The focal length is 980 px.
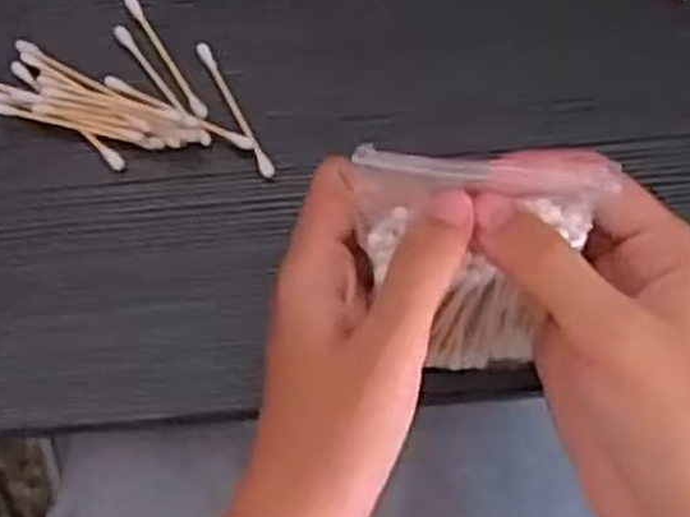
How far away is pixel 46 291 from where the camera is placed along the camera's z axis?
0.379 m

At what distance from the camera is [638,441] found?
11.28 inches

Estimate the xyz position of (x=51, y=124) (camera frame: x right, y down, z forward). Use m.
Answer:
(-0.122, -0.055, 0.392)

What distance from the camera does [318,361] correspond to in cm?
28.5

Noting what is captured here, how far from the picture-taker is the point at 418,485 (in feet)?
1.249

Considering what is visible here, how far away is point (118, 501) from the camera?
385 mm

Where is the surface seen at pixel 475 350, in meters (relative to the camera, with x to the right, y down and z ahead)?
(0.044, 0.033, 0.351)

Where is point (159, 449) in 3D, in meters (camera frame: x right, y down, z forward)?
(-0.077, 0.078, 0.390)

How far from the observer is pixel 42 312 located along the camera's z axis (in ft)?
1.239

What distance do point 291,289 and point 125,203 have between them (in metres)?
0.122

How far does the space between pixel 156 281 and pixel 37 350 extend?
54 millimetres

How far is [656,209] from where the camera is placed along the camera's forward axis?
313 millimetres

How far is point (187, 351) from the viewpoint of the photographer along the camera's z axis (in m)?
0.390

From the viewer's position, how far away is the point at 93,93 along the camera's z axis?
39.7 centimetres
